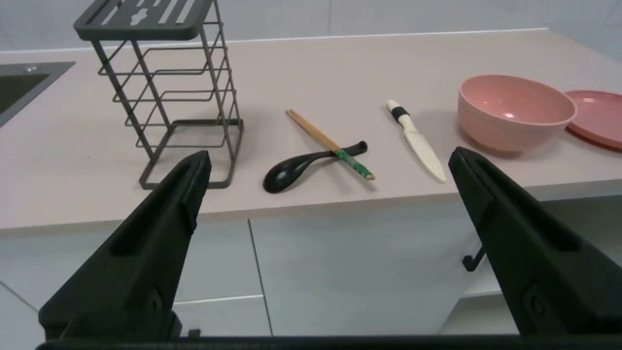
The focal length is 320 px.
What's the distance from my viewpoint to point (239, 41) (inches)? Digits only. 32.9
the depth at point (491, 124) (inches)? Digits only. 16.4
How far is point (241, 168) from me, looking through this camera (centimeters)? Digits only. 44.0
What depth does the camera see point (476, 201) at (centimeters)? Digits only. 11.0
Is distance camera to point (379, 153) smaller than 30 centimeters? nope
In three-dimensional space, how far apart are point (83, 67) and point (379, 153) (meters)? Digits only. 0.693
